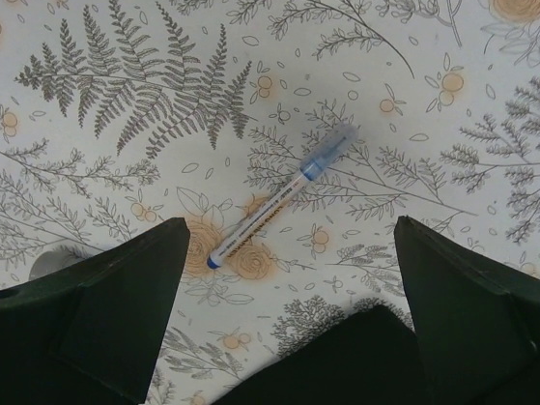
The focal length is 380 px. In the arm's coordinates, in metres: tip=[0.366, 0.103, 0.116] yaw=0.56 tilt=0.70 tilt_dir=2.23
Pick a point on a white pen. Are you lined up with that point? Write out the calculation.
White pen: pixel (342, 136)
Going straight down, the gripper lands at: (304, 181)
Gap right in the picture: about 0.023 m
Gap up in the picture: about 0.028 m
Picture right, in the arm's axes = (cos(yaw), sin(yaw)) = (cos(0.56), sin(0.56)) = (0.847, 0.531)
Picture up, in the arm's axes = (-sin(yaw), cos(yaw)) = (-0.531, 0.847)
Move = gap right * picture right + gap up * picture up = 0.023 * (0.847, 0.531) + 0.028 * (-0.531, 0.847) = (0.005, 0.036) m
Goal = tip + move = (0.366, 0.103) + (0.005, 0.036) = (0.371, 0.139) m
Length of the move = sqrt(0.005^2 + 0.036^2) = 0.036 m
Lined up (within 0.02 m)? 0.036 >= 0.02, so no
